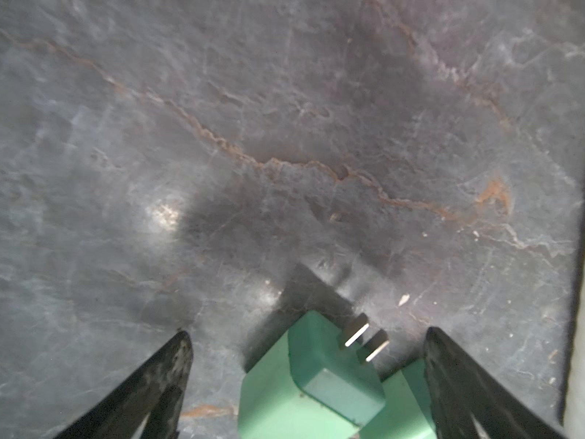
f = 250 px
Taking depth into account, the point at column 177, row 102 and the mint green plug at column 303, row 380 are 4in apart.
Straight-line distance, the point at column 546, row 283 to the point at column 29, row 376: 9in.
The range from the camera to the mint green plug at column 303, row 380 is 3in.
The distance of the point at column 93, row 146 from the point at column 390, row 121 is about 4in.
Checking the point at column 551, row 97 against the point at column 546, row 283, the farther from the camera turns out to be the point at column 546, row 283.
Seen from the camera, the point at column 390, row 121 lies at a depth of 3in.
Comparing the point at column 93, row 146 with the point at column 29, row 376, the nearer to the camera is the point at column 93, row 146.
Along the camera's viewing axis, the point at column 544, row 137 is 4in out.
